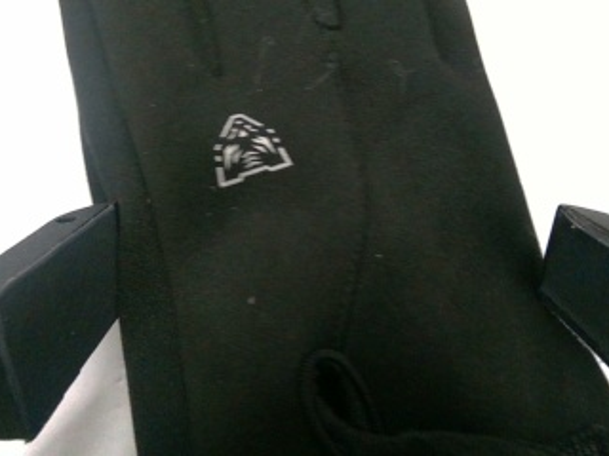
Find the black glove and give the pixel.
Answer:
[314, 236]

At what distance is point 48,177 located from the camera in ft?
0.34

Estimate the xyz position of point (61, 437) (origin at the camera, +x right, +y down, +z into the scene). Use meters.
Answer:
(-0.050, 0.043, 0.085)

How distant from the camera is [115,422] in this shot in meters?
0.08

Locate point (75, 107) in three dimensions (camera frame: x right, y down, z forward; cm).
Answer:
(-5.7, -3.0, 10.2)

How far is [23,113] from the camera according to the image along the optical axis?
118 millimetres

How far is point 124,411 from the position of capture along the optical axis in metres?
0.09

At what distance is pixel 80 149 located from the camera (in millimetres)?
99

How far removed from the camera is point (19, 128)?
117mm

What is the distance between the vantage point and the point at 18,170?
113 mm

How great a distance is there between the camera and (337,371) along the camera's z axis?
0.09m
